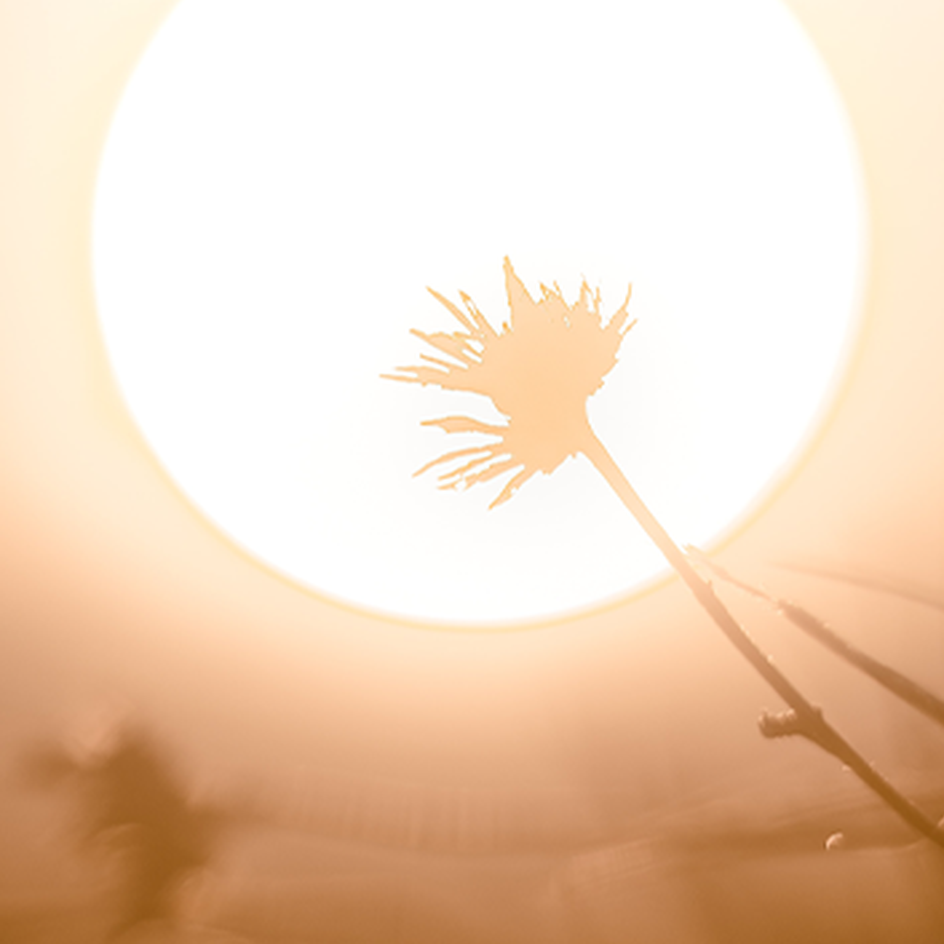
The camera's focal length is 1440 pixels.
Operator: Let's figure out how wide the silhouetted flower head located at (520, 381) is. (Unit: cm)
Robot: 1.9
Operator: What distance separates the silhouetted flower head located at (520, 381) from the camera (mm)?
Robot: 133
